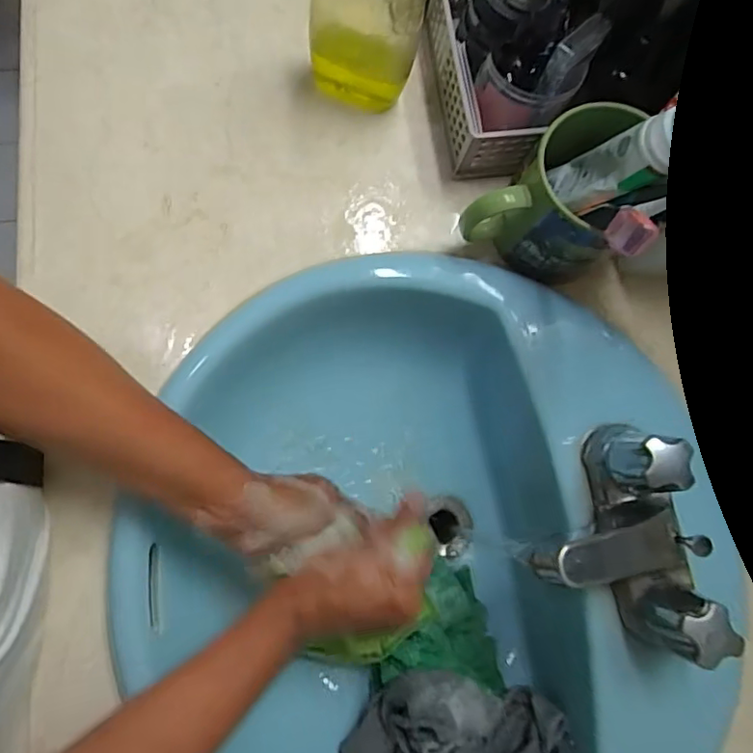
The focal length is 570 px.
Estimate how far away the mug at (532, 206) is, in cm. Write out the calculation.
Edges: (500, 262), (649, 115)
True span ≈ 16.2 cm
Span in pixels = √((649 − 500)² + (262 − 115)²) = 209 px
Depth = focal length × true span / span in pixels = 570 × 16.2 / 209 = 44.2 cm
